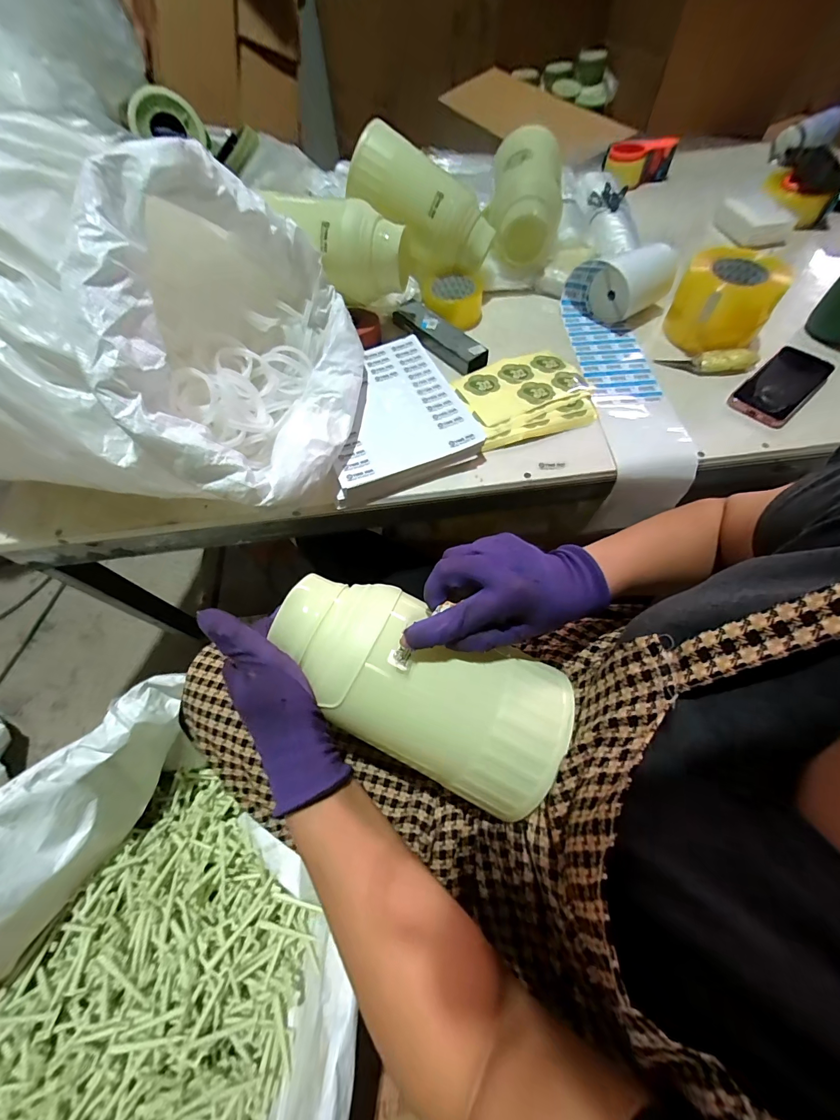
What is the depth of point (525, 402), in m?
0.589
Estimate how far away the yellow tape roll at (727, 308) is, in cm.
61.0
